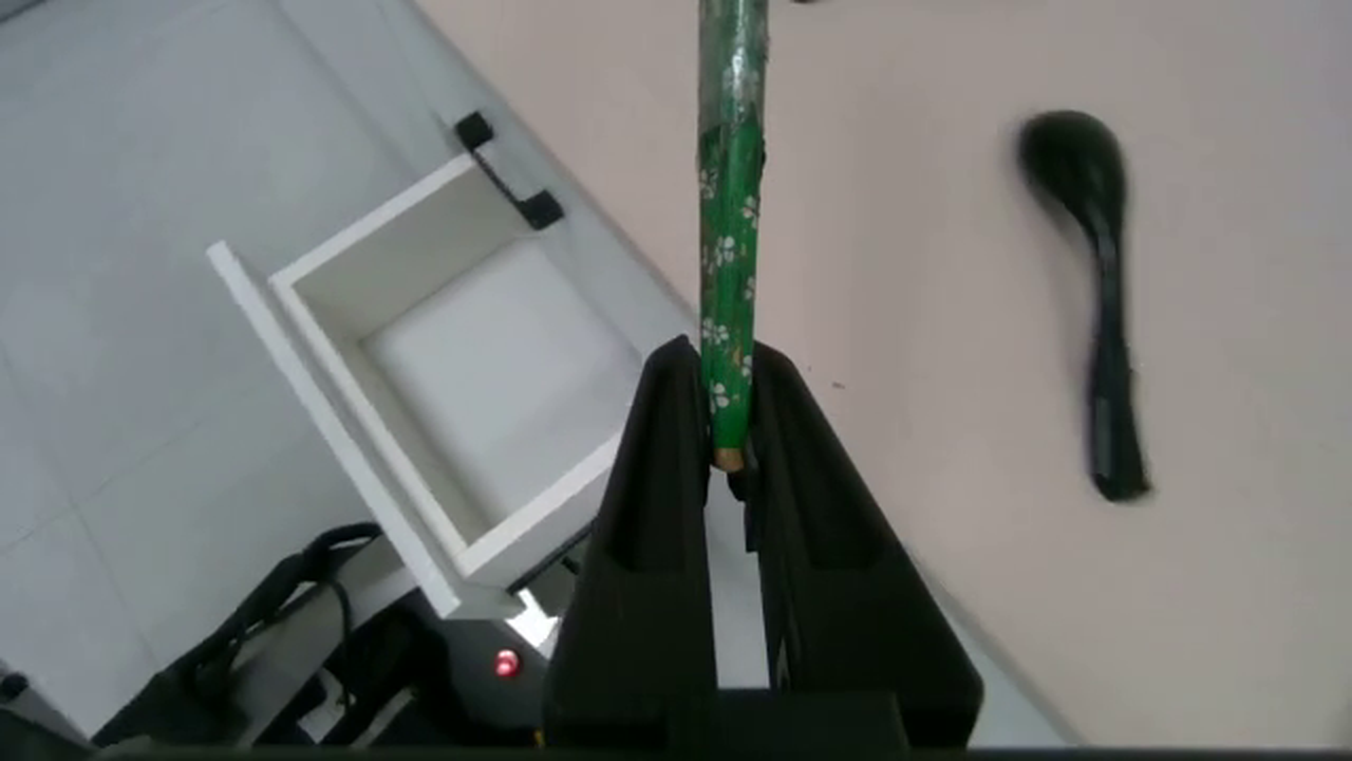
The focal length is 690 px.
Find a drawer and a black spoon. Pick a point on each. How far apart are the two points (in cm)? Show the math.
Drawer: pixel (461, 328), depth ≈ 73.4 cm
Black spoon: pixel (1067, 144), depth ≈ 28.1 cm
Gap in the image plane ≈ 38.8 cm
Depth gap = 73.4 − 28.1 = 45.3 cm
Straight-line distance = √(gap in the image plane² + depth gap²) = √(38.8² + 45.3²) = 59.6 cm
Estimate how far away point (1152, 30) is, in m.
0.33
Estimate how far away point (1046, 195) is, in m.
0.30
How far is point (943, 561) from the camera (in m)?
0.24
